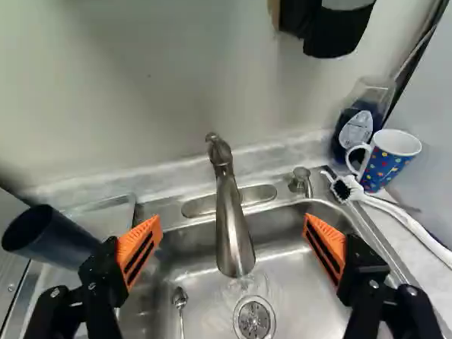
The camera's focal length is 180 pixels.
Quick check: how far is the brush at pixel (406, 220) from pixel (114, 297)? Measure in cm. 54.2 cm
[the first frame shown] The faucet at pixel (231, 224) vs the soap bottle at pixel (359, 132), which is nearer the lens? the faucet
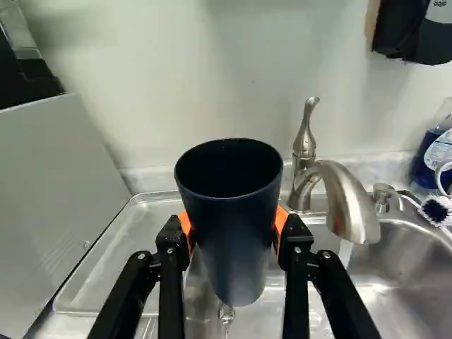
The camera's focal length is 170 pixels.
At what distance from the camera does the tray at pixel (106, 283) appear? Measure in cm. 33.5 cm
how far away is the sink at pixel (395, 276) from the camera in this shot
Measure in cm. 42.6 cm
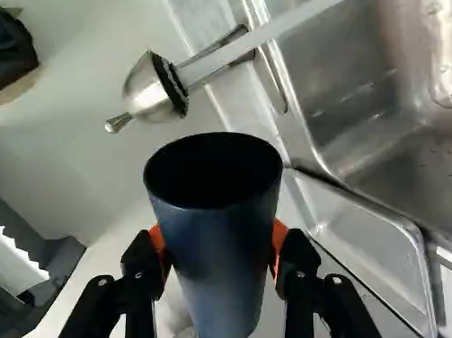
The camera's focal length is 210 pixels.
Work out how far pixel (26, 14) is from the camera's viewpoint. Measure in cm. 36.4 cm
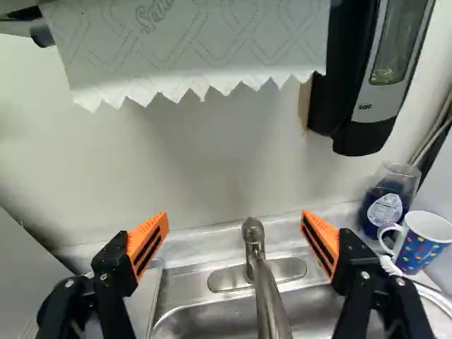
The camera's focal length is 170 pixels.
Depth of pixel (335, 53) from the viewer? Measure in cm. 23.9 cm
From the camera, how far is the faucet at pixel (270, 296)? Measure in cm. 22.4 cm
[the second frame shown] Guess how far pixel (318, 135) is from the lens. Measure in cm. 45.1 cm
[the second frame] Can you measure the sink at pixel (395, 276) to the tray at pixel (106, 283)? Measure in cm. 68.1 cm
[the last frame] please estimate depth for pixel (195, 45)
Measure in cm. 12.2 cm
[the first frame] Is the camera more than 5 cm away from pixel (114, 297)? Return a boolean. true
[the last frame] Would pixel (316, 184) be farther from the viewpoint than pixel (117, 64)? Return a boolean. true
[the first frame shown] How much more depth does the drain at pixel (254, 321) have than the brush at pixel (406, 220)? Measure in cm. 9.1 cm
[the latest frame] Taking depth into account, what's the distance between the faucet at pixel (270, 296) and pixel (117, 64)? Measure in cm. 29.5 cm
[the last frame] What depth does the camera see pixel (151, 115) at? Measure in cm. 31.9 cm
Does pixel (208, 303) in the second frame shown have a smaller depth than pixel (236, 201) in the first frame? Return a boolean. false
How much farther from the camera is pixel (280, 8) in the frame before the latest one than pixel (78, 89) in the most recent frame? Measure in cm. 19.0 cm
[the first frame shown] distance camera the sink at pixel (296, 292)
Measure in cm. 50.0 cm
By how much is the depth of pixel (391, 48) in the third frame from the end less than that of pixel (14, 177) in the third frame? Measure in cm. 11.3 cm
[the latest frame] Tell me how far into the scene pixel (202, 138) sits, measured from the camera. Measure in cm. 35.2 cm
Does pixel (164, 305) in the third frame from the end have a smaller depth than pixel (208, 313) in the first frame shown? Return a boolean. true
